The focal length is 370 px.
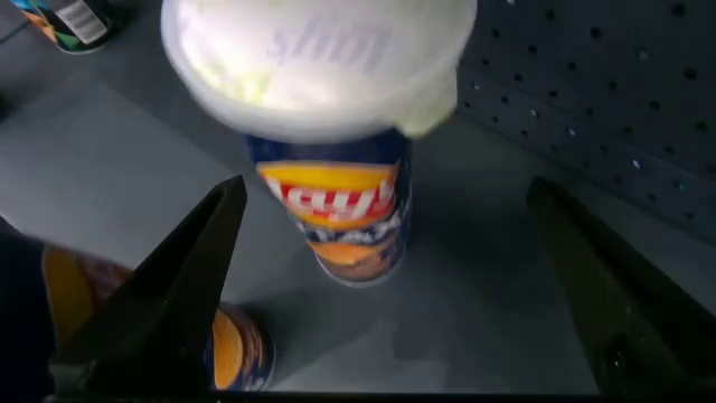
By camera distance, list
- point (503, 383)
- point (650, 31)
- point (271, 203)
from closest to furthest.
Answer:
point (650, 31)
point (503, 383)
point (271, 203)

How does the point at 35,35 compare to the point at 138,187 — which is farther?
the point at 35,35

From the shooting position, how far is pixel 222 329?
7.80 inches

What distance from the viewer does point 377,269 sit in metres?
0.210

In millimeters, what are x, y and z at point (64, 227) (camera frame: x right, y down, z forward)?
(-227, 20, 286)

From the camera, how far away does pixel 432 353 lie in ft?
0.788

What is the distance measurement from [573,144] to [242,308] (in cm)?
26.5

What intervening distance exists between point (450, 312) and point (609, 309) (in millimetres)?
172

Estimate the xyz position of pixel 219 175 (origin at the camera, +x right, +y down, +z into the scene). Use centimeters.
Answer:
(-11.1, -2.2, 30.0)

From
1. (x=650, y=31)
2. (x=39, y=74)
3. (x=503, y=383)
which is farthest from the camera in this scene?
(x=39, y=74)

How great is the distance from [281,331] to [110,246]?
14.9cm

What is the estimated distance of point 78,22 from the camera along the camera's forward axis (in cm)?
32.2

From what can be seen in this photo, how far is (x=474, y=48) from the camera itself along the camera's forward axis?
25.5 cm

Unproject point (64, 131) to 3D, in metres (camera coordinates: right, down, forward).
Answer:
(-0.258, -0.063, 0.325)

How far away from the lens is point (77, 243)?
28.0 cm

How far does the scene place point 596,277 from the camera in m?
0.089

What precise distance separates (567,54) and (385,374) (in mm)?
228

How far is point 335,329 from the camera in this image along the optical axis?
0.248 metres

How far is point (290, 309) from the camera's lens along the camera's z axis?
10.02 inches

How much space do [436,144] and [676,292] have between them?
0.769 feet

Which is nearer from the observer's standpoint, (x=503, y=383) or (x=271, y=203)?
(x=503, y=383)

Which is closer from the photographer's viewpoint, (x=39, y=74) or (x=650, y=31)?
(x=650, y=31)

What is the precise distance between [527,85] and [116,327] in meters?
0.267
